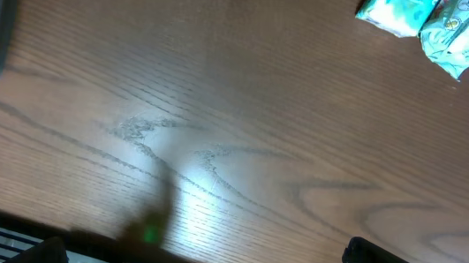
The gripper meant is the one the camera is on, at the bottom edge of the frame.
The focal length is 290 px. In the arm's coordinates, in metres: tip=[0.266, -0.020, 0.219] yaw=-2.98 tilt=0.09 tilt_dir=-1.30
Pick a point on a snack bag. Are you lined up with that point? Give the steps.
Snack bag: pixel (397, 11)
Going straight down, the gripper lands at: (204, 107)
Error right in the picture ≈ 0.164 m
Error up in the picture ≈ 0.093 m
Picture right, in the arm's axes = (cos(yaw), sin(yaw)) = (cos(-2.98), sin(-2.98)) = (-0.987, -0.161)
Picture up, in the arm's axes = (-sin(yaw), cos(yaw)) = (0.161, -0.987)
Move = error right · picture right + error up · picture up = 0.164 · (-0.987, -0.161) + 0.093 · (0.161, -0.987) = (-0.147, -0.118) m
Target = tip + move = (0.266, -0.020) + (-0.147, -0.118) = (0.119, -0.138) m
Length of the move = √((-0.147)² + (-0.118)²) = 0.189 m
Lined up (within 0.02 m)? 0.189 ≥ 0.02, so no
